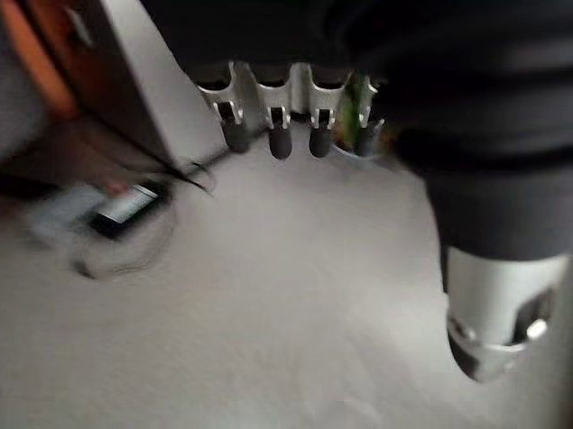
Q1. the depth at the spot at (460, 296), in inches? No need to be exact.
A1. 5 inches

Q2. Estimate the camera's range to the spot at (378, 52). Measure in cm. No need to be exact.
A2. 7 centimeters

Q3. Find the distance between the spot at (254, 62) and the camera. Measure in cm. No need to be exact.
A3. 9 centimeters

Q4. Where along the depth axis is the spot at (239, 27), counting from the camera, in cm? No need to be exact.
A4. 7 centimeters

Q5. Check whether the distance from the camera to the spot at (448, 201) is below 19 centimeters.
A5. Yes

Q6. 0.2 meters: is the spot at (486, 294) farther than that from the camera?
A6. No

